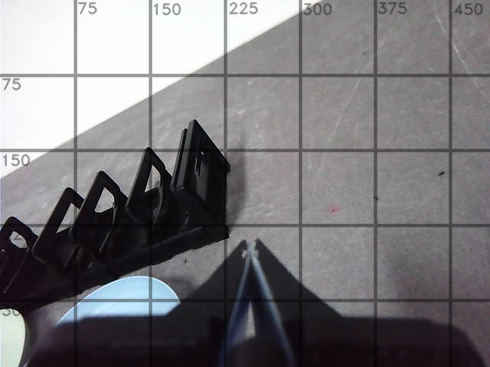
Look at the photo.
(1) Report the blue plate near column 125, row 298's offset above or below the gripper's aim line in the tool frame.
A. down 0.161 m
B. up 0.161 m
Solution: A. down 0.161 m
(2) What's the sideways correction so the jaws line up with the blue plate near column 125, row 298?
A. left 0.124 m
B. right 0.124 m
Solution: A. left 0.124 m
